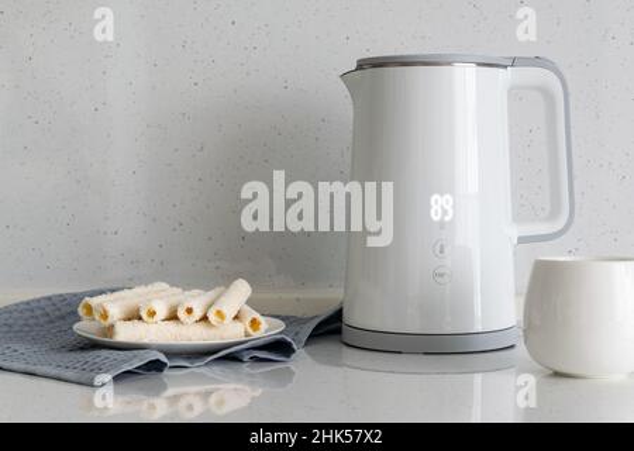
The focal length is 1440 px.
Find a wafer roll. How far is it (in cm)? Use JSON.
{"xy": [175, 331], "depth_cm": 118.1}
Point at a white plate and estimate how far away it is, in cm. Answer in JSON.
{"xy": [169, 347], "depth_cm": 117.5}
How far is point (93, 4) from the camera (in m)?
1.421
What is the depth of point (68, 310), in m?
1.329
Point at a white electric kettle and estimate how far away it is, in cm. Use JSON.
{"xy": [447, 199], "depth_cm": 122.4}
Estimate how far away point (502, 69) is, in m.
1.256
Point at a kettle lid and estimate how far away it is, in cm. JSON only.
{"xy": [434, 61], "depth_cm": 122.3}
